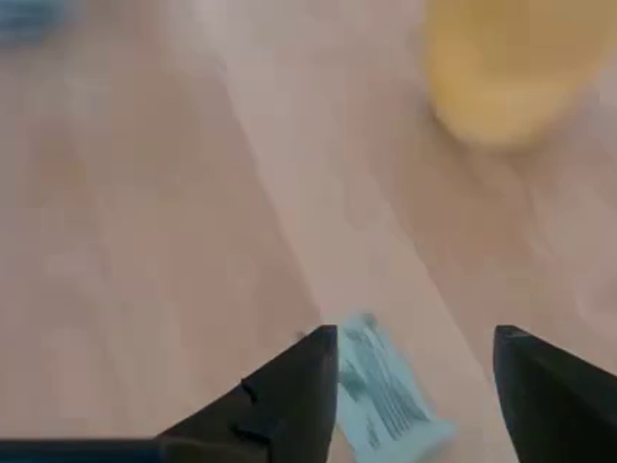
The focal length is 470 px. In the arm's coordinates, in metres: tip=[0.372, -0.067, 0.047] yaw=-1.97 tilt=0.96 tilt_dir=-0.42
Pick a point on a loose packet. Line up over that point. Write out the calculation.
Loose packet: pixel (381, 395)
Spot straight below the gripper: (398, 411)
Gap right in the image: about -0.005 m
Gap up in the image: about 0.006 m
Image right, in the arm's axes = (cos(yaw), sin(yaw)) = (cos(-1.97), sin(-1.97)) = (-0.389, -0.921)
Image up, in the arm's axes = (-sin(yaw), cos(yaw)) = (0.921, -0.389)
Move = gap right * image right + gap up * image up = -0.005 * (-0.389, -0.921) + 0.006 * (0.921, -0.389) = (0.007, 0.002) m
Target = tip + move = (0.372, -0.067) + (0.007, 0.002) = (0.379, -0.065) m
Length of the move = sqrt(0.007^2 + 0.002^2) = 0.007 m
Lined up before moving (within 0.02 m)? 0.007 < 0.02, so yes
